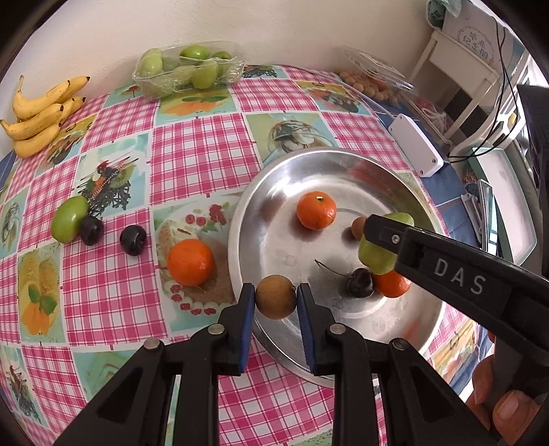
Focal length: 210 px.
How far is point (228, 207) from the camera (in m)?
0.198
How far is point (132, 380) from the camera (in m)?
0.046
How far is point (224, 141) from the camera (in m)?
0.229
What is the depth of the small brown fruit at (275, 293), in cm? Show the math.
Actual size ≈ 2.6 cm
Edge pixels: (275, 274), (275, 319)
Size in the image = 319 − 274 = 45 px
Distance from the camera = focal length × actual size ÷ size in the image = 210 × 2.6 ÷ 45 = 12.1 cm
